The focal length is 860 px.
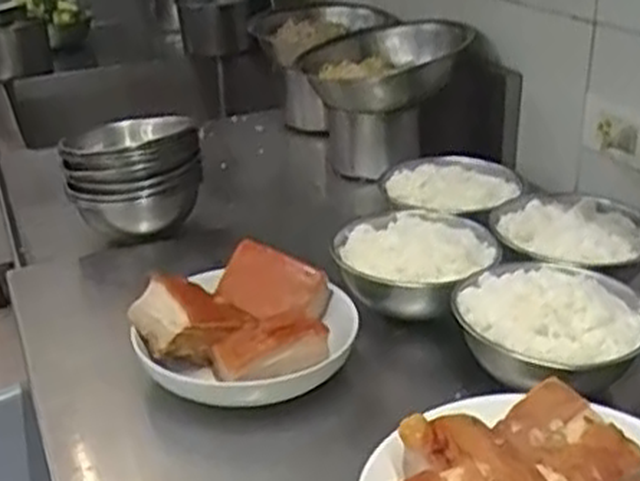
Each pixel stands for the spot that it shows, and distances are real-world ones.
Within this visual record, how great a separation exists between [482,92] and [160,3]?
1.390 m

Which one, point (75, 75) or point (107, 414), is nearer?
point (107, 414)

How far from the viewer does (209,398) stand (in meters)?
0.723

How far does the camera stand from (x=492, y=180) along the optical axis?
3.315 feet

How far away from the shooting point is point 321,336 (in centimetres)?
75.2

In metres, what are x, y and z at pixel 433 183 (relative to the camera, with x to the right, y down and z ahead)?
(0.132, -0.066, 1.001)

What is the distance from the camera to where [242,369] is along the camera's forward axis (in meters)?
0.720

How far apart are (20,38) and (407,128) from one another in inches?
39.40

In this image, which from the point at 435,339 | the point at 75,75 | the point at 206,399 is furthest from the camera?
the point at 75,75

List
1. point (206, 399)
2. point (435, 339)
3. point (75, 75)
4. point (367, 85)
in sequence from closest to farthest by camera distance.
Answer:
point (206, 399), point (435, 339), point (367, 85), point (75, 75)

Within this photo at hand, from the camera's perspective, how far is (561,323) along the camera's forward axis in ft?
2.384

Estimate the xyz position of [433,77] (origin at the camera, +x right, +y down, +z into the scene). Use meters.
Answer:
(0.156, -0.224, 1.187)

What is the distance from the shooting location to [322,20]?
4.615 feet

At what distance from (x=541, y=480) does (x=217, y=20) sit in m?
1.536

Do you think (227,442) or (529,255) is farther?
(529,255)

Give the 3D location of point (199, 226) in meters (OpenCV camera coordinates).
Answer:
(-0.156, -0.018, 1.108)

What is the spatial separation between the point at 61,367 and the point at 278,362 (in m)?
0.244

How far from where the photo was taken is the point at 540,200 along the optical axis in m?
0.950

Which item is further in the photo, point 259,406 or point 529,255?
point 529,255

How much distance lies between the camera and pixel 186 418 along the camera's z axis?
0.739 metres

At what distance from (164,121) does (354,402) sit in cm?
49.5

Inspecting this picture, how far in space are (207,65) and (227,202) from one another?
33.05 inches

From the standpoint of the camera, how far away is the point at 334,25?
55.82 inches
